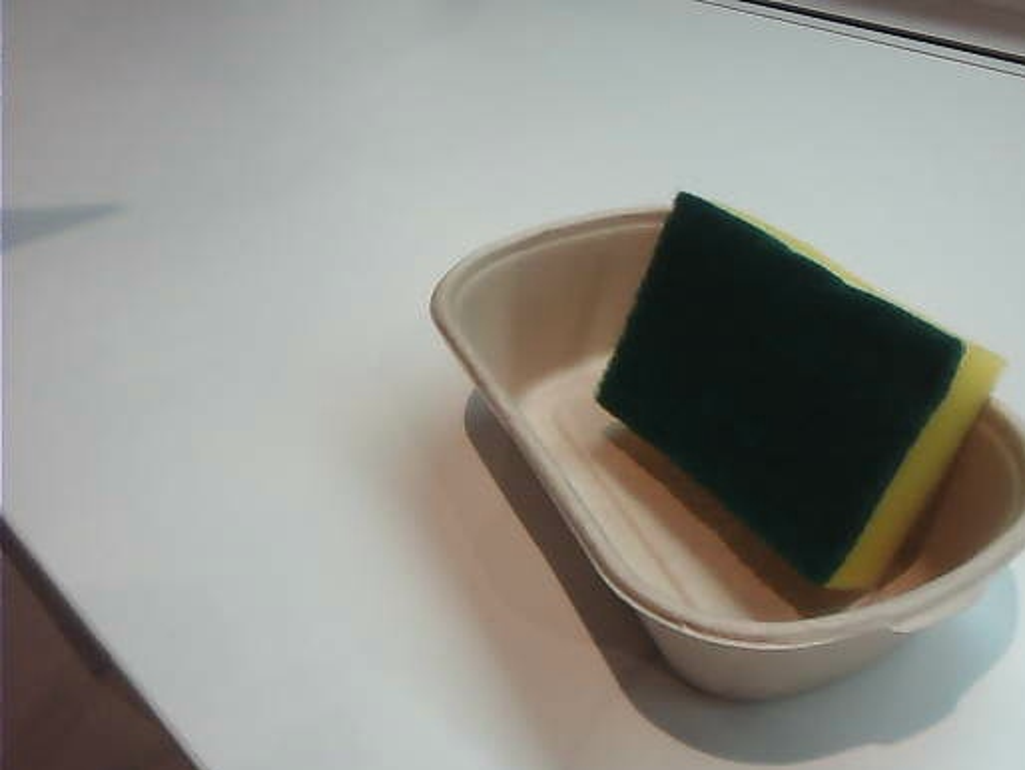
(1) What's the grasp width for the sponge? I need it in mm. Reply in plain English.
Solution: The width across the sponge works out to 69 mm.
